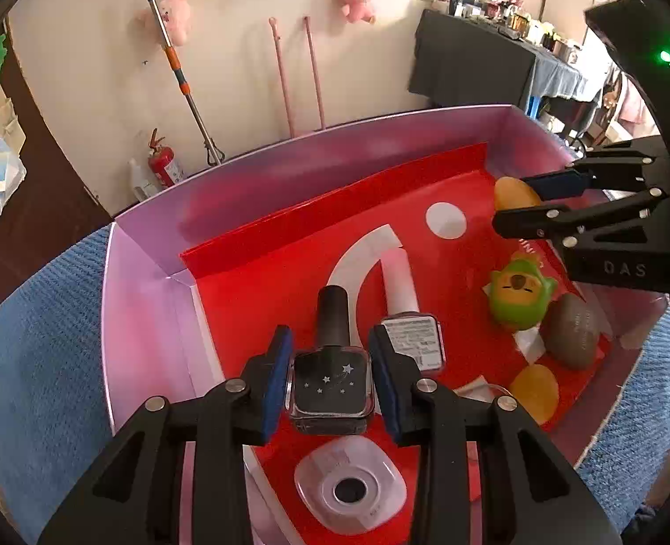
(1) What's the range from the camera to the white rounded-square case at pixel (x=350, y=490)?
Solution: 4 inches
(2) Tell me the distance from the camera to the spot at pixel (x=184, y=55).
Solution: 26 inches
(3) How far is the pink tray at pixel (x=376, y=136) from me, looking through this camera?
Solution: 6 inches
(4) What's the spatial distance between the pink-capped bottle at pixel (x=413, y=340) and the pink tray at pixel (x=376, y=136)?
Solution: 5 inches
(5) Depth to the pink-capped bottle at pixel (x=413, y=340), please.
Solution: 5 inches
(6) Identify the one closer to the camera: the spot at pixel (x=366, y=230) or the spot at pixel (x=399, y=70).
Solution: The spot at pixel (x=366, y=230)
